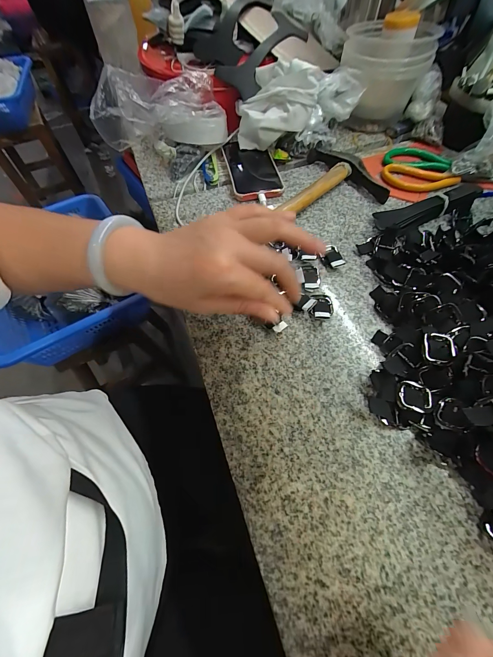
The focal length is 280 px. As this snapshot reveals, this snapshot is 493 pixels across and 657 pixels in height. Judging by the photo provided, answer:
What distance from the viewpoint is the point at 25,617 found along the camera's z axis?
6.44 inches

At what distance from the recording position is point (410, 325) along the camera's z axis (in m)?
0.275

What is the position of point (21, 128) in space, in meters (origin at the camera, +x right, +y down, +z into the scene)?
(-0.935, -0.830, 1.157)

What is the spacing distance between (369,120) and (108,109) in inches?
16.85

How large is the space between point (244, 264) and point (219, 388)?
12.3cm

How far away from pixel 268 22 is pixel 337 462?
69.9cm

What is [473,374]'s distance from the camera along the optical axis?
23.4cm

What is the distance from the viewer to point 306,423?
0.821 feet

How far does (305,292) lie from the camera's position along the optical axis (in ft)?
1.043

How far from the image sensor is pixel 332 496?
0.221m

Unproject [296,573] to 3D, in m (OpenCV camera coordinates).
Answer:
(0.036, 0.175, 0.199)

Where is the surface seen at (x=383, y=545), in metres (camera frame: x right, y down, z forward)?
(0.101, 0.160, 0.205)

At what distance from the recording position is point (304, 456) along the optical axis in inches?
9.31

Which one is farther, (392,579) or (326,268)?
(326,268)

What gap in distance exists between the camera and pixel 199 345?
29.4 centimetres

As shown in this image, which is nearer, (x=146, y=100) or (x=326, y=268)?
(x=326, y=268)

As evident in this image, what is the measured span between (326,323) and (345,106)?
379 millimetres

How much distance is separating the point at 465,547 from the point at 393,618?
0.238ft

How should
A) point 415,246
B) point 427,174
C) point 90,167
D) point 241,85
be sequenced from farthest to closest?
1. point 90,167
2. point 241,85
3. point 427,174
4. point 415,246

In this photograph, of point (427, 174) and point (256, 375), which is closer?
point (256, 375)

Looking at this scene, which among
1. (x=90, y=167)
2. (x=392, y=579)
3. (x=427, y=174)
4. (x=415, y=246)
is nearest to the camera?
(x=392, y=579)

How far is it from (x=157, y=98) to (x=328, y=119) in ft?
0.882

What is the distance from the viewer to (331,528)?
0.211 m
